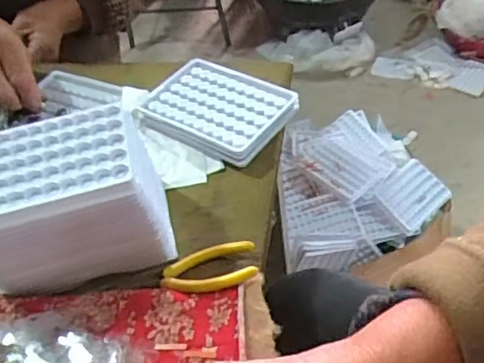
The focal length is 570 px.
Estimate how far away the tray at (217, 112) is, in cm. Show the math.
Edge pixels: (136, 108), (299, 102)
Actual span: about 15.4 cm
Span in the image = sqrt((299 - 136)^2 + (108 - 102)^2) = 163 px
Depth = focal length * actual span / span in the image = 570 * 15.4 / 163 = 53.9 cm
